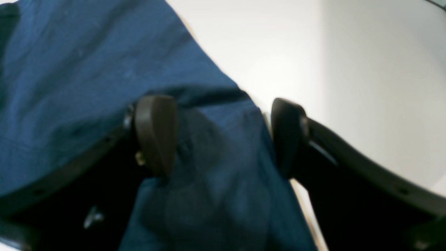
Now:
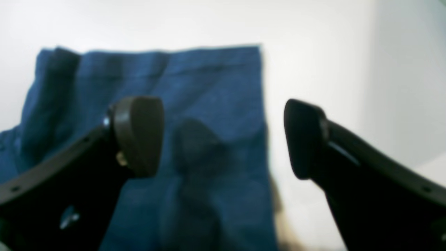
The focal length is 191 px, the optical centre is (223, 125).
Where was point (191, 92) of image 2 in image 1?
hidden
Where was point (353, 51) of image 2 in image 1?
[311, 77]
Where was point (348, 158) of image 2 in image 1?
on the gripper
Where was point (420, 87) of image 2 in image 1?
[395, 104]
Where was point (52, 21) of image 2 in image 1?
out of view
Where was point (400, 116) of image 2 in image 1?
[381, 141]
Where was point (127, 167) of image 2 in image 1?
on the gripper
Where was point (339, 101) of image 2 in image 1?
hidden
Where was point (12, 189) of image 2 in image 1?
on the gripper
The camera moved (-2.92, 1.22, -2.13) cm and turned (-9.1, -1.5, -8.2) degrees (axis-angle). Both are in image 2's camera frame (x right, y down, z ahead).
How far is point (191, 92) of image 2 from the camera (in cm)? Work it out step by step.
Match in image 1: hidden, so can't triangulate
Depth ≈ 13.6 cm
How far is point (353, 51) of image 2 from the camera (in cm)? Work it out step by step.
Match in image 1: (311, 77)
Lens distortion: small
Corrected for the turn = (311, 77) rotated by (9.1, 1.5, 8.2) degrees = (330, 57)
Shift in x = 330 - 353 = -23 px
Pixels from centre = 330 - 223 = 107 px
Depth = (focal length * move right - pixels from centre * move ahead) / shift = (191 * (-2.92) - 107 * (-2.13)) / (-23) = (-557.72 - (-227.91)) / (-23) = -329.81 / (-23) = 14.3 cm
